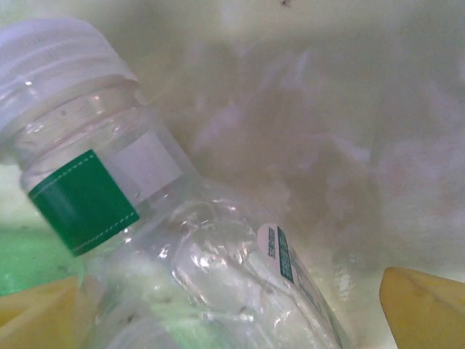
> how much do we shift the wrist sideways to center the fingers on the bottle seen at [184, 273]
left 1.5 cm
